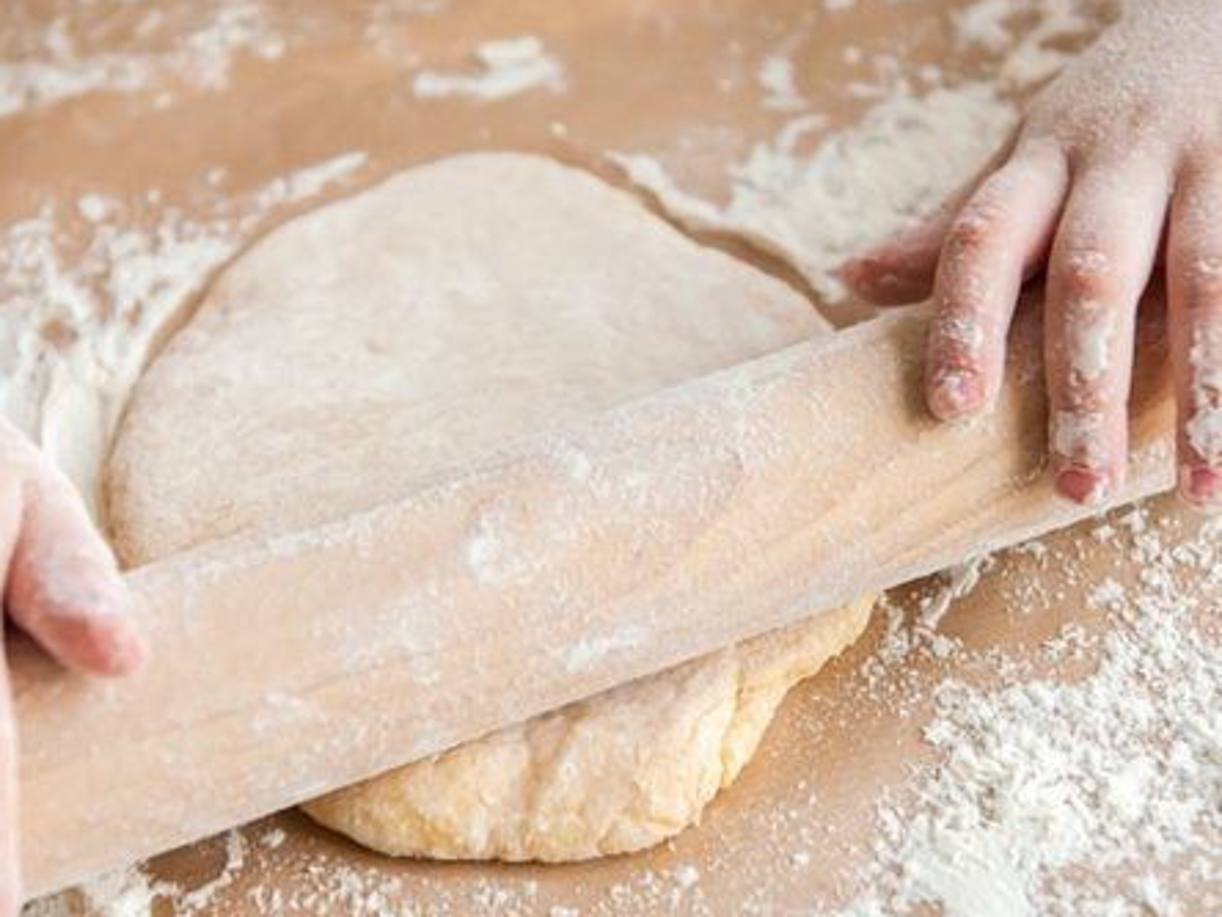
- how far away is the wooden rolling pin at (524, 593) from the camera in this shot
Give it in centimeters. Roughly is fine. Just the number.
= 51
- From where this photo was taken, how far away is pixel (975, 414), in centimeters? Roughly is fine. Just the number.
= 53
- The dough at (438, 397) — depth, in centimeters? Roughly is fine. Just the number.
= 58
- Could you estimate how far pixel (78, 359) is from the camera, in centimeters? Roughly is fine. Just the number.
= 62
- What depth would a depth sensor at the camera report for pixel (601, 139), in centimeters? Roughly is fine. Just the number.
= 66
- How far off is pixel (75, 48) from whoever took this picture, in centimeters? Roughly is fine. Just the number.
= 70
